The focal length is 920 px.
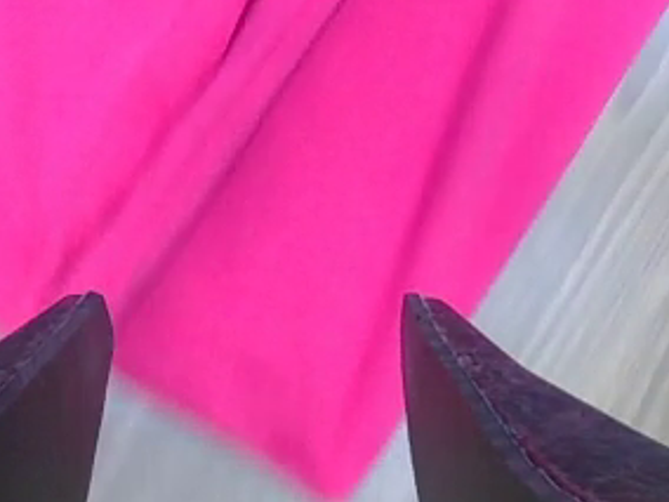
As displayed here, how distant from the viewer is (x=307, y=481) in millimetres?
286

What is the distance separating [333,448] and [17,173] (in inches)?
4.91

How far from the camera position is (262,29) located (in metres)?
0.254

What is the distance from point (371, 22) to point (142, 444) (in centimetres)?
14.4

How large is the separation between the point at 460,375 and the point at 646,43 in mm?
190

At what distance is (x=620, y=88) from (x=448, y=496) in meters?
0.185

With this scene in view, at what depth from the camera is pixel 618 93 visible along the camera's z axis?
268mm

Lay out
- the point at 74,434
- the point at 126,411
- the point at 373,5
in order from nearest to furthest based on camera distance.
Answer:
1. the point at 74,434
2. the point at 373,5
3. the point at 126,411

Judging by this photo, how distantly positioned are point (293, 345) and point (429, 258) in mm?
48

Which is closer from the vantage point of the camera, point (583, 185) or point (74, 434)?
point (74, 434)

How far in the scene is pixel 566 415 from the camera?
0.095m

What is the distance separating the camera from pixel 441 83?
26.1 cm

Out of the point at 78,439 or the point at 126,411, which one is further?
the point at 126,411

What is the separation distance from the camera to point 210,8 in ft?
0.828

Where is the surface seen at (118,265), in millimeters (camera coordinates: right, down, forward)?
(-63, 4, 267)

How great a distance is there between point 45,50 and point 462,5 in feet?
0.387

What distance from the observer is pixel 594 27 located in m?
0.259

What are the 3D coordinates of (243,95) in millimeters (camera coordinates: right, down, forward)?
(-26, -44, 258)

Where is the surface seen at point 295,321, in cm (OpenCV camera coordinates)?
(-1.2, 2.1, 27.5)

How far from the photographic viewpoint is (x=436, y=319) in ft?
0.426

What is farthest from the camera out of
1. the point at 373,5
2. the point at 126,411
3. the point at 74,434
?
the point at 126,411

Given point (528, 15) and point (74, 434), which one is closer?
point (74, 434)

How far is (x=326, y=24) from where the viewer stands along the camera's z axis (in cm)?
25.6
